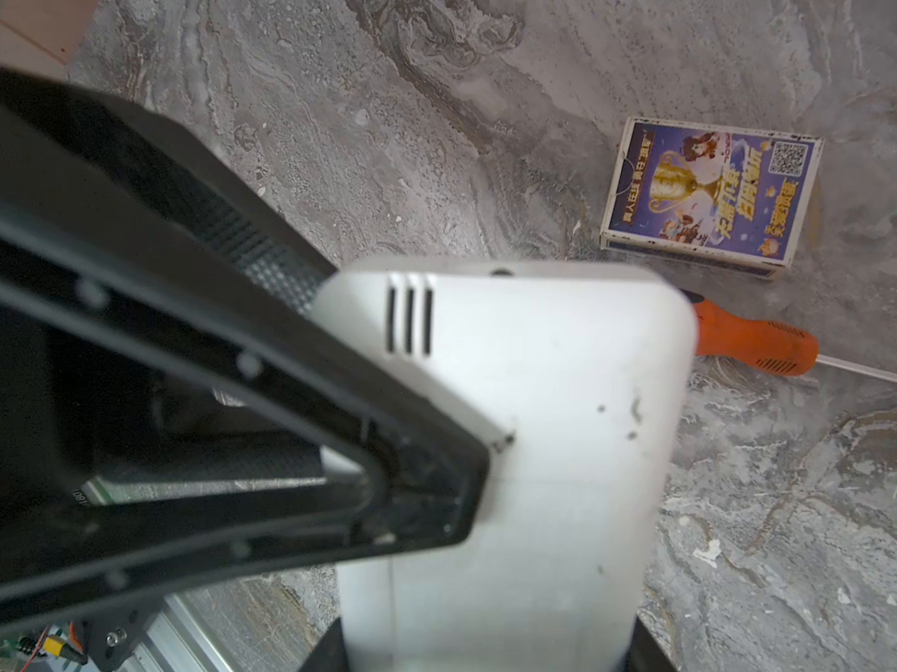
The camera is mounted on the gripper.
Judging from the image, the purple card box is about 9.0 cm long.
The distance from the camera to the orange-handled screwdriver comes out to 20.7 cm.
The distance of the purple card box near (710,195) from the orange-handled screwdriver near (757,347) is about 7.3 cm.
Looking at the held remote and the purple card box, what sits nearer the lens is the held remote.
